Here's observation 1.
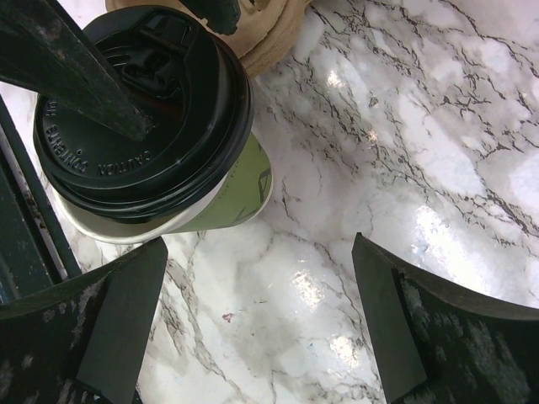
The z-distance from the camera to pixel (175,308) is twenty-six centimetres.
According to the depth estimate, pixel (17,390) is seven centimetres from the camera.
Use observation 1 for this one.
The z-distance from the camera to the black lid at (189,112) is eleven centimetres.
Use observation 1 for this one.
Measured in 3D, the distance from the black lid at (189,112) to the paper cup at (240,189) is six centimetres.
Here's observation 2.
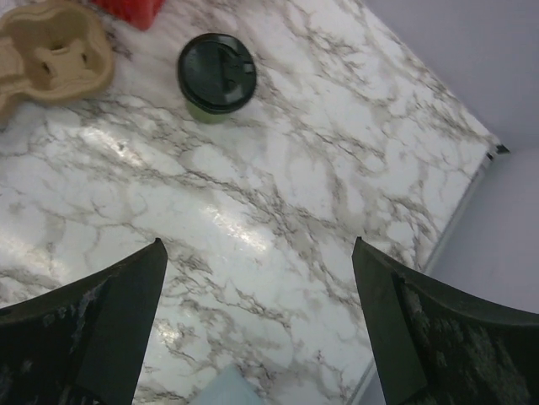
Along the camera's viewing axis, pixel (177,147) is forty-six centimetres out.
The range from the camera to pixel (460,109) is sixty centimetres.
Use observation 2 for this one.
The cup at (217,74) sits thirty-six centimetres from the camera.
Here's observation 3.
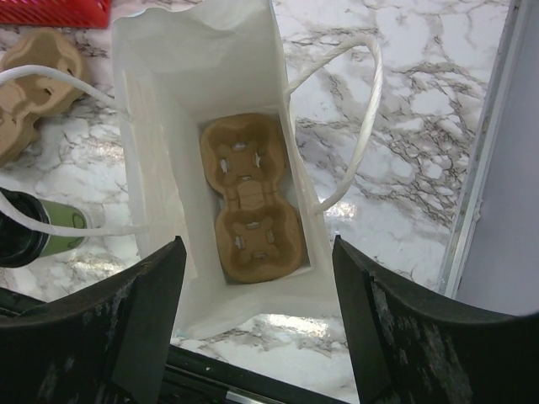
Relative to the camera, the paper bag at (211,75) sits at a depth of thirty centimetres.
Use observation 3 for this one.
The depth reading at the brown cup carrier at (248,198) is forty-two centimetres.
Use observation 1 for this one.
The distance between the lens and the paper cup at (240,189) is sixteen centimetres.
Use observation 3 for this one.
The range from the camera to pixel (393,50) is forty-eight centimetres.
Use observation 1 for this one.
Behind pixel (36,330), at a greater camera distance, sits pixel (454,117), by thirteen centimetres.
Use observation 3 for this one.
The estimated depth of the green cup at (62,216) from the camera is forty-two centimetres.
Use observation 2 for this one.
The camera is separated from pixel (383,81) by fifty-six centimetres.
